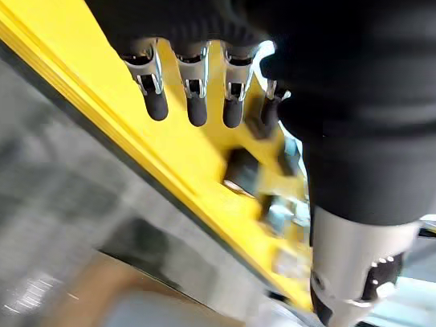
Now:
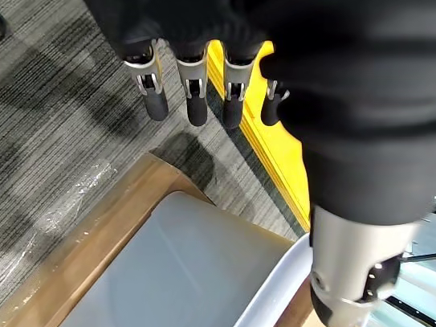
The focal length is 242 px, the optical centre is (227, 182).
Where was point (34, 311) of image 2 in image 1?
out of view
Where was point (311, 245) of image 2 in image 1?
on the gripper
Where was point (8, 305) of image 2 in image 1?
out of view
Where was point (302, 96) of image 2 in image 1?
on the gripper
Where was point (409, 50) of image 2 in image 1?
on the gripper
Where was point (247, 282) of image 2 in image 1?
out of view
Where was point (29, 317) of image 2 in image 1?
out of view
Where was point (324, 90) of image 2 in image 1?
on the gripper
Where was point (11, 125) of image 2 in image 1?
out of view
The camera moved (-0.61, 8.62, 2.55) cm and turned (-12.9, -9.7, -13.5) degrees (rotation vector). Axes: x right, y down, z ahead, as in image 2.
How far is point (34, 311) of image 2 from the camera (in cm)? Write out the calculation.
Same point in image 1: out of view, so can't triangulate
Estimated depth ≈ 43.6 cm
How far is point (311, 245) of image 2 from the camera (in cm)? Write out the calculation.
Same point in image 1: it moves with the camera, so can't triangulate
Estimated depth ≈ 8.0 cm
